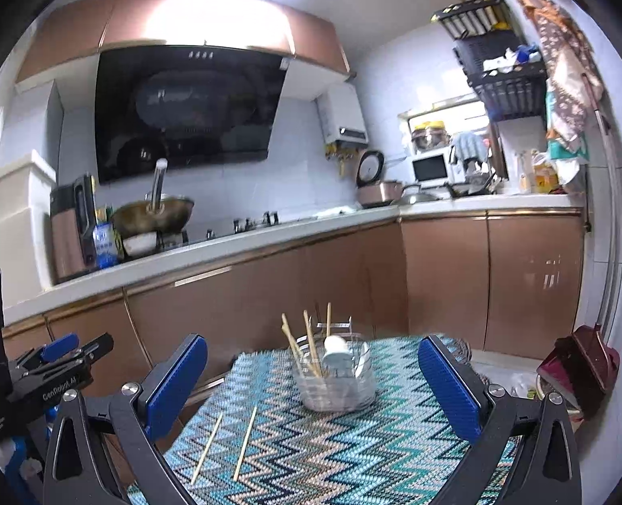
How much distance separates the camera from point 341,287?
0.920 meters

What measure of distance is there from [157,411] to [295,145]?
160.3cm

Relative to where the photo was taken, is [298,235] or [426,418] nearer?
[426,418]

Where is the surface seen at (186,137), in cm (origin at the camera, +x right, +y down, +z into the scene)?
(-55.4, -51.9, 92.6)

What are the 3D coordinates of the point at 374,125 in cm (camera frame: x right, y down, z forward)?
(49.5, -100.6, 172.9)

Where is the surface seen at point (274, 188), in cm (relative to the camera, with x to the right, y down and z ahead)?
(-20.9, -37.0, 139.4)

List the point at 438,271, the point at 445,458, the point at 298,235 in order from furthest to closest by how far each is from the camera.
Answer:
1. the point at 438,271
2. the point at 298,235
3. the point at 445,458

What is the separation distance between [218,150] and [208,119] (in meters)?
0.198

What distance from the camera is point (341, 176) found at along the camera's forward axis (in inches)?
67.66

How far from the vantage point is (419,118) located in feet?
4.951

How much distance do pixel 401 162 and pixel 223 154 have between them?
122.8 cm

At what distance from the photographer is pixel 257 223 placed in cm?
104.3

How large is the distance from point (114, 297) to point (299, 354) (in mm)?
461

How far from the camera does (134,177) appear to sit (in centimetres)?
90.5

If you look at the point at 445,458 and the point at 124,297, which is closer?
the point at 445,458

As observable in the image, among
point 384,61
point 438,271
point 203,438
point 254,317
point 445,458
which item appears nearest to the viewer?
point 445,458

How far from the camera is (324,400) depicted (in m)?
0.391

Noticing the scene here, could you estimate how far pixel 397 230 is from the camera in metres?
1.171

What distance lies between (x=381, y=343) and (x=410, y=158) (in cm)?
142.4

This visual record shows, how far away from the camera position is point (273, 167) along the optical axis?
1390 mm

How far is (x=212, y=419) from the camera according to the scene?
402mm

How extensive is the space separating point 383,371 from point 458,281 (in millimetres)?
735

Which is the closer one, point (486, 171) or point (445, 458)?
point (445, 458)
